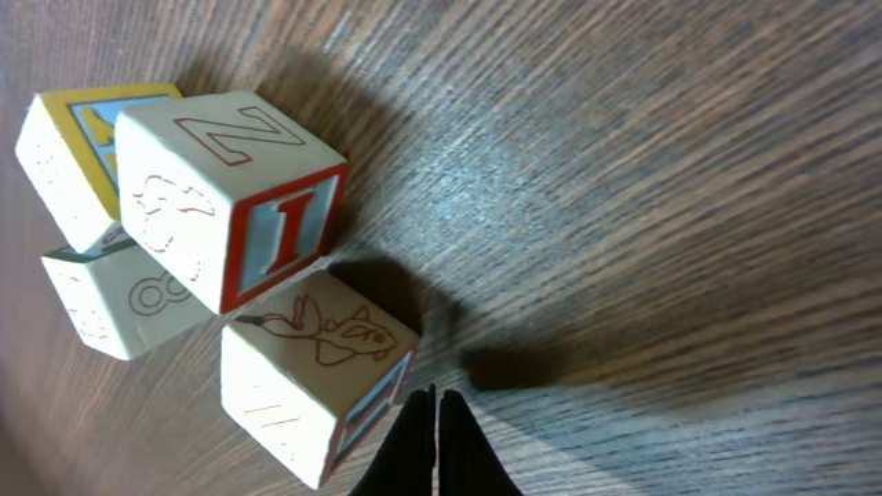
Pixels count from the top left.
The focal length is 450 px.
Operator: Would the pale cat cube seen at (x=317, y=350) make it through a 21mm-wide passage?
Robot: no
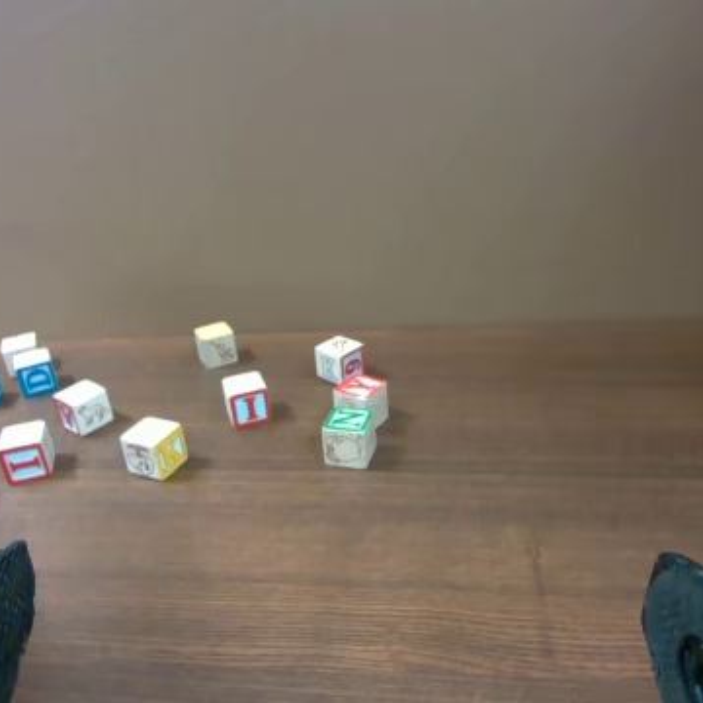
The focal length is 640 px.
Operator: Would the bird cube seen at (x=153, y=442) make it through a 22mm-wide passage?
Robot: no
